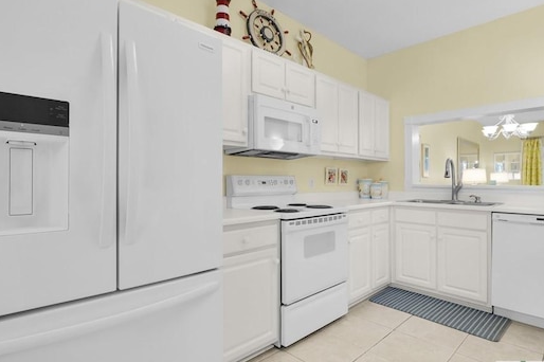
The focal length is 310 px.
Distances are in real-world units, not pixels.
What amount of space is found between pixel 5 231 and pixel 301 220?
5.45ft

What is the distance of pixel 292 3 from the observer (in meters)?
2.91

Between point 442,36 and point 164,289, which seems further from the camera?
point 442,36

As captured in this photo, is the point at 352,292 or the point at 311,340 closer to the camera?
the point at 311,340

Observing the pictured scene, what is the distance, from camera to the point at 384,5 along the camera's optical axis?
2.94 m

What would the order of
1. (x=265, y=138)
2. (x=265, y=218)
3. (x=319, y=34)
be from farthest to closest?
(x=319, y=34), (x=265, y=138), (x=265, y=218)

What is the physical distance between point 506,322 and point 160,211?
9.65 ft

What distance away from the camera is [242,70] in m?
2.38

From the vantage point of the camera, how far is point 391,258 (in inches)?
132

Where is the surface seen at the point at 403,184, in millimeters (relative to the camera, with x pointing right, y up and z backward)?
(1602, -47, -3824)

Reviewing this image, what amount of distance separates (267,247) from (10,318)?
4.52 feet

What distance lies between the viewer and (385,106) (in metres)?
3.91

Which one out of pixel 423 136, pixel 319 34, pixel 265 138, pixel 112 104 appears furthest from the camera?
pixel 423 136

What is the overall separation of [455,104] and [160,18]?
3.37 metres

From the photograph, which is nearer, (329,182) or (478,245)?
(478,245)

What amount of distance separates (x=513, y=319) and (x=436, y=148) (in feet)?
8.43

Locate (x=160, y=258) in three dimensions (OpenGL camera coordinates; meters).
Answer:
(-0.41, -0.29, -1.13)

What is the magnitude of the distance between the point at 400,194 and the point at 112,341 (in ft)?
11.6

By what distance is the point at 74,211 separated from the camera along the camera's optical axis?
943 mm

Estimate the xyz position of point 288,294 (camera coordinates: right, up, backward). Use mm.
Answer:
(109, -774, -2114)

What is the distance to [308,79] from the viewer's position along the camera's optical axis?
2.92 metres

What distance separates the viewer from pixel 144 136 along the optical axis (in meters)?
1.08

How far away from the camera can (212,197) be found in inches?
51.6
